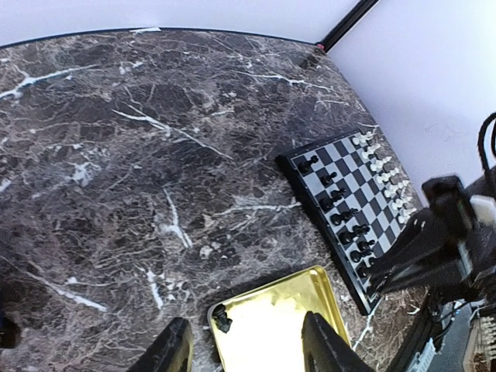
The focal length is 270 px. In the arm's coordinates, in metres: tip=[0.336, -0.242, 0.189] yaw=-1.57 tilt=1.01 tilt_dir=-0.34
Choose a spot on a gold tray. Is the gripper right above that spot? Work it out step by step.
Gold tray: pixel (262, 341)
Going straight down, the gripper lands at: (163, 321)
Error right in the image ≈ 0.112 m
Error up in the image ≈ -0.021 m
Image right, in the arm's axes = (cos(yaw), sin(yaw)) = (cos(-1.57), sin(-1.57)) = (0.001, -1.000)
Image up, in the arm's axes = (-sin(yaw), cos(yaw)) = (1.000, 0.001)
Move = error right × image right + error up × image up = 0.112 × (0.001, -1.000) + (-0.021) × (1.000, 0.001) = (-0.021, -0.112) m
New position = tip + move = (0.336, -0.242) + (-0.021, -0.112) = (0.315, -0.354) m
Distance to move = √((-0.021)² + (-0.112)²) = 0.114 m
Lined up (within 0.02 m)? 0.114 ≥ 0.02, so no
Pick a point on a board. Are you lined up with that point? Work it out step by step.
Board: pixel (339, 156)
Going straight down, the gripper lands at: (163, 321)
Error right in the image ≈ 0.279 m
Error up in the image ≈ 0.268 m
Image right, in the arm's axes = (cos(yaw), sin(yaw)) = (cos(-1.57), sin(-1.57)) = (0.001, -1.000)
Image up, in the arm's axes = (-sin(yaw), cos(yaw)) = (1.000, 0.001)
Move = error right × image right + error up × image up = 0.279 × (0.001, -1.000) + 0.268 × (1.000, 0.001) = (0.268, -0.279) m
New position = tip + move = (0.336, -0.242) + (0.268, -0.279) = (0.604, -0.521) m
Distance to move = √(0.268² + (-0.279)²) = 0.387 m
Lined up (within 0.02 m)? 0.387 ≥ 0.02, so no
